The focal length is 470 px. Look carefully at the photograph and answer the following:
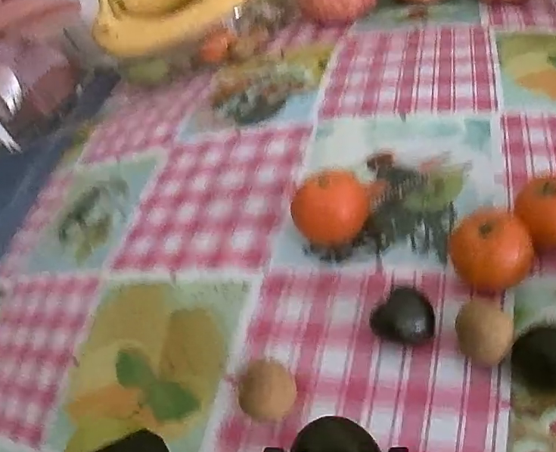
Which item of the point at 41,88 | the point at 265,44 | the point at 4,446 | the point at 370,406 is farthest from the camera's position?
the point at 41,88

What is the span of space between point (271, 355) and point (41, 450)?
0.160 m

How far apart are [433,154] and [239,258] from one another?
0.421ft

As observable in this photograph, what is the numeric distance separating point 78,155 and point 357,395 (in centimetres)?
39.2

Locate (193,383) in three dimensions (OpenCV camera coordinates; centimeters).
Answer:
(-4.4, 7.7, 22.1)

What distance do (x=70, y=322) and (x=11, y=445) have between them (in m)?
0.093

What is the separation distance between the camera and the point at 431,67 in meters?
0.318

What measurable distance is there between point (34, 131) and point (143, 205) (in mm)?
365

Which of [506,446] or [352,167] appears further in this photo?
[352,167]

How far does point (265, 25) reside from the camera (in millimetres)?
429

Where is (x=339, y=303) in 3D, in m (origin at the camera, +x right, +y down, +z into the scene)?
(0.029, 0.037, 0.218)

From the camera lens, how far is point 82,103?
0.567 meters

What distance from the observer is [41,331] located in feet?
0.980

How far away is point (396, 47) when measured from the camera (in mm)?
355

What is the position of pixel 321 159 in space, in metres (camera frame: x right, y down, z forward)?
(0.027, -0.043, 0.295)

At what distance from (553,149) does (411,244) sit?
0.106 metres

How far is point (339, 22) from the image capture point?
429 millimetres

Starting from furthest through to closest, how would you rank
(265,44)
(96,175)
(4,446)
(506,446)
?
(265,44), (96,175), (4,446), (506,446)

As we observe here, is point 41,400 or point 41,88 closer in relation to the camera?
point 41,400

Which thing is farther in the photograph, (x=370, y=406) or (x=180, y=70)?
(x=180, y=70)

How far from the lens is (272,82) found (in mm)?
381

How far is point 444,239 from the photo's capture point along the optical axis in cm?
22.1

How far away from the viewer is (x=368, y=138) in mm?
292
